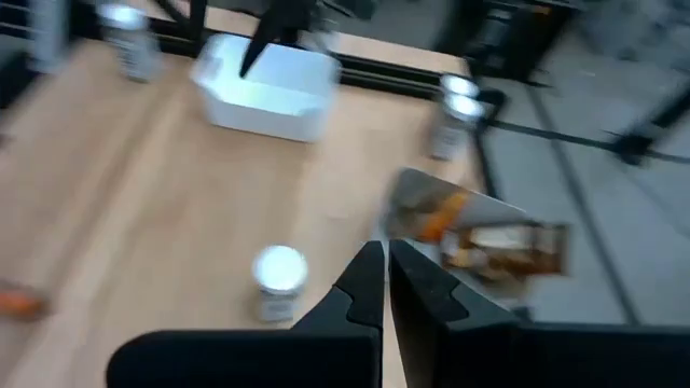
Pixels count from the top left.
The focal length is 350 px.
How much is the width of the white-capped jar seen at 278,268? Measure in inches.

1.7 in, roughly.

